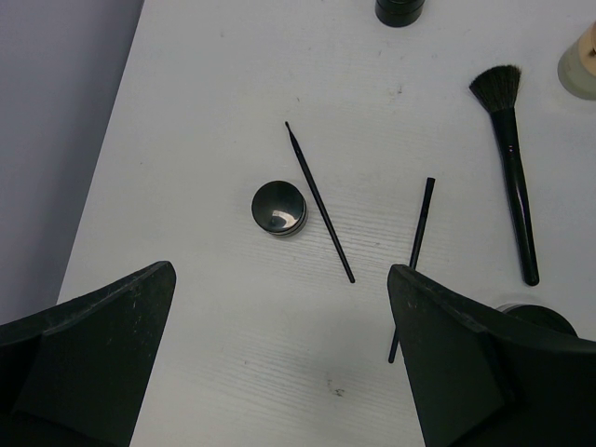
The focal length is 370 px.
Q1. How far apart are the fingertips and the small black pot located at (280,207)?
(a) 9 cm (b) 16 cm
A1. b

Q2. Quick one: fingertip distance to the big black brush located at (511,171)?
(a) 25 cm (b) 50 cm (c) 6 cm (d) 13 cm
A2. a

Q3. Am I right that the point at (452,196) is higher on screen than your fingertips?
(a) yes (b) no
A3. a

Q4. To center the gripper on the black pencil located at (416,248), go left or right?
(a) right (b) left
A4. a

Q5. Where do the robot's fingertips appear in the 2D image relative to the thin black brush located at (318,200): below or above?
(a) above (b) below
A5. b

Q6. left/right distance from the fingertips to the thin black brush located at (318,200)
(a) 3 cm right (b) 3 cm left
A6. a

